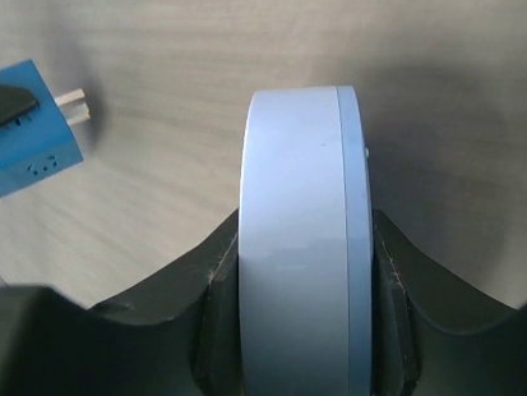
1. Relative to the hand, does the cube fall on the left or right?
Left
2. Where along the depth axis is the pale blue round socket disc, counting from the camera? Report lengths in cm.
10.0 centimetres
3. How far forward of the tool tip is the cube, along the tool axis? Report lengths in cm.
12.3 centimetres
